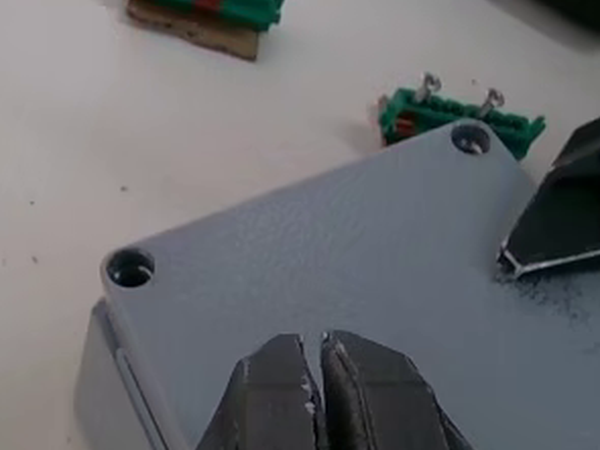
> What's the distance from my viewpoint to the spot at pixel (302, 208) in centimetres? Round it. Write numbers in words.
Thirteen centimetres.
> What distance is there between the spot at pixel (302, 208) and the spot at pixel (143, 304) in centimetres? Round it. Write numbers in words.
Three centimetres.
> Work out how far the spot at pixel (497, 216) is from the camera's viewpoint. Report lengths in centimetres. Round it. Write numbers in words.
Thirteen centimetres.
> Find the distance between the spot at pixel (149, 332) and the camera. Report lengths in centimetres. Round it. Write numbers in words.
Eleven centimetres.
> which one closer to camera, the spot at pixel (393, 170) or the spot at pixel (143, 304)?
The spot at pixel (143, 304).
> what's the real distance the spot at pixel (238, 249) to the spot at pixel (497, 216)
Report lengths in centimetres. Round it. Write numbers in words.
Four centimetres.
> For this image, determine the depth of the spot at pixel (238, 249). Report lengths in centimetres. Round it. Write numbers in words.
Thirteen centimetres.
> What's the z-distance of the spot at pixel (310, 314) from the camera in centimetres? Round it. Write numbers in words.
Twelve centimetres.
